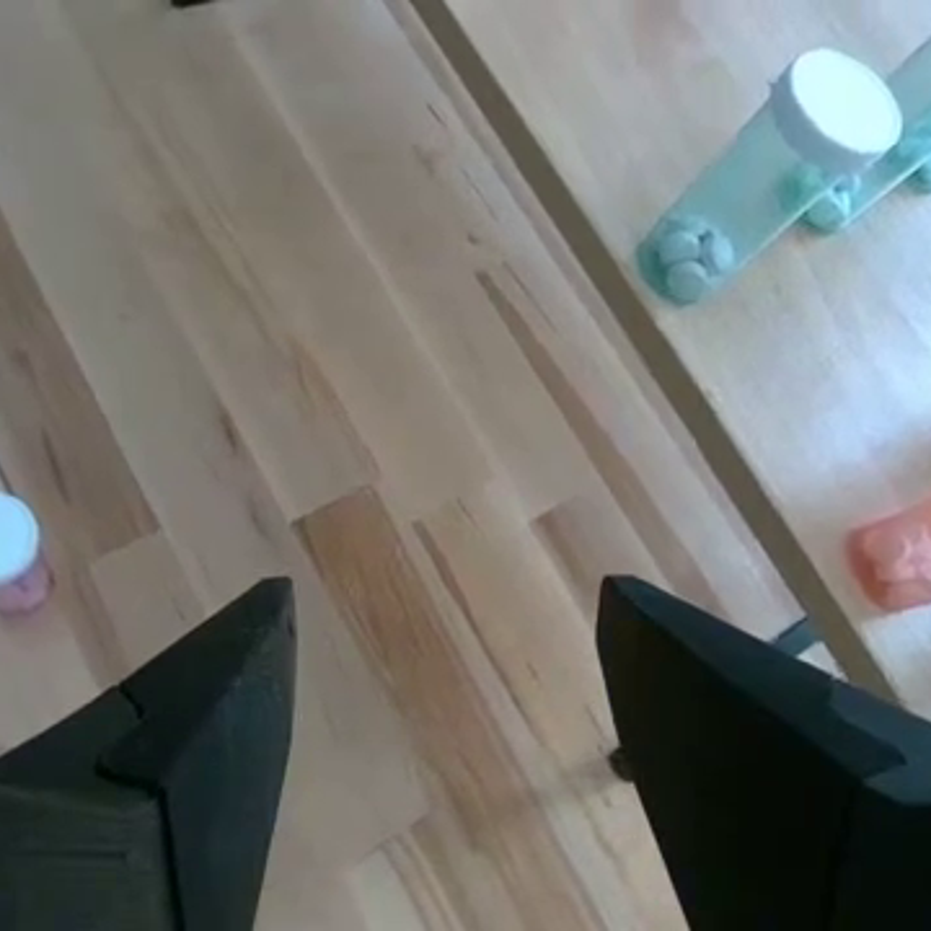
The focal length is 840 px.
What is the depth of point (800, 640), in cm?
36.9
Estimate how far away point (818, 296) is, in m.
0.233
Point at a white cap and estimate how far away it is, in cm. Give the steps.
Position in the image: (834, 104)
Edge pixels: (789, 66), (879, 156)
Size in the image = sqrt((879 - 789)^2 + (156 - 66)^2) = 127 px
Physical size ≈ 2.5 cm
Depth = focal length * physical size / size in the image = 840 * 2.5 / 127 = 16.5 cm
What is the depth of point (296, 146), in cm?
38.9
